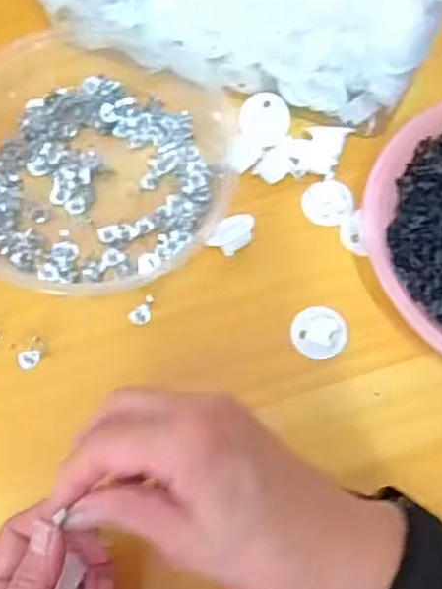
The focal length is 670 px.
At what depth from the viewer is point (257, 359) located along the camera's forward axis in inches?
16.18

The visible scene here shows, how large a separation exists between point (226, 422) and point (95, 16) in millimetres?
326

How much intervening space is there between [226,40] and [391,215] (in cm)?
15.1

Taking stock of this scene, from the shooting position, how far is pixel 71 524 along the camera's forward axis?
28.2 centimetres

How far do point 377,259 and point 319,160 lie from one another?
90 mm

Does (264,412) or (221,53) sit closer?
(264,412)

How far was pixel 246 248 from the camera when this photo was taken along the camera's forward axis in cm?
43.9

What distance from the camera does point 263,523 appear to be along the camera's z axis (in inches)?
9.41

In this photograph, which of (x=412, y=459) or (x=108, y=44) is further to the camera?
(x=108, y=44)

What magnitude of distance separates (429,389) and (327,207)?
132 millimetres

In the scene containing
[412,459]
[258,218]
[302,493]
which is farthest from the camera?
[258,218]

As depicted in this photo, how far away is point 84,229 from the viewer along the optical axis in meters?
0.44

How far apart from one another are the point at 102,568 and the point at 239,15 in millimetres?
325

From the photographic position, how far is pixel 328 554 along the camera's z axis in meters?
0.24

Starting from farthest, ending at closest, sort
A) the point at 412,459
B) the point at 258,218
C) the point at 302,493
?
the point at 258,218
the point at 412,459
the point at 302,493

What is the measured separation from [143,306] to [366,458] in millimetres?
164

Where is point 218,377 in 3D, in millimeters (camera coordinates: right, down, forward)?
(-2, 51, 403)

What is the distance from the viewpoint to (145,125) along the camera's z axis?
472mm

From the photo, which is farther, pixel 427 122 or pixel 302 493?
pixel 427 122

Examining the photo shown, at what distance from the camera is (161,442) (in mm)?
254

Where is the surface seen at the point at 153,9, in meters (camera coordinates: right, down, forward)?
(-0.043, -0.180, 0.451)

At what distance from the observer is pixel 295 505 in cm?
24.5

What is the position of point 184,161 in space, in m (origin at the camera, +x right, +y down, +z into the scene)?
(-0.024, -0.087, 0.459)
